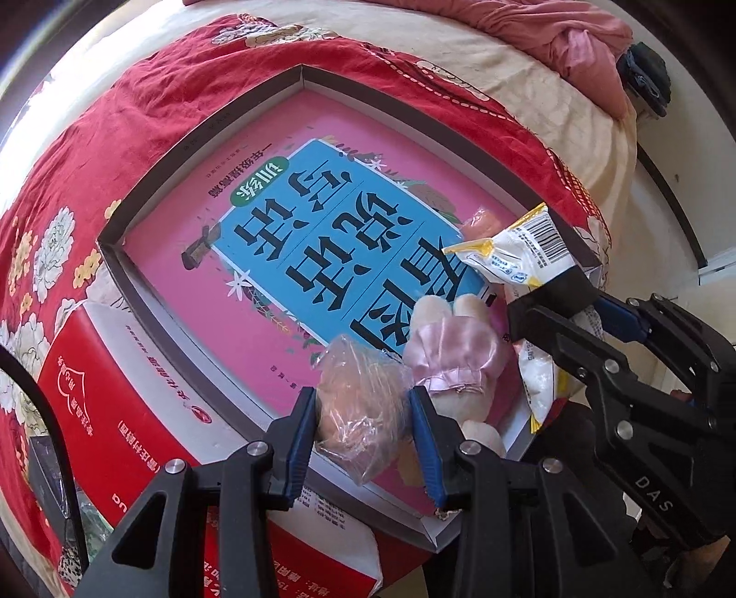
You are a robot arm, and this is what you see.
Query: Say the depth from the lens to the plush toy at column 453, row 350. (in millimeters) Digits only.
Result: 128
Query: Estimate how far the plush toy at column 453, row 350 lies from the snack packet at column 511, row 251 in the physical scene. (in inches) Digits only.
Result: 2.3
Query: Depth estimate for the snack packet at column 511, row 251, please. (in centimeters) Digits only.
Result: 12.4
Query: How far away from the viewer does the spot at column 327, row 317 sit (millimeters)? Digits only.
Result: 159
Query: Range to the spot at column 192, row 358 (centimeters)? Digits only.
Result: 13.8
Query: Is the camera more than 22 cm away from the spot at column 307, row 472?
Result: no
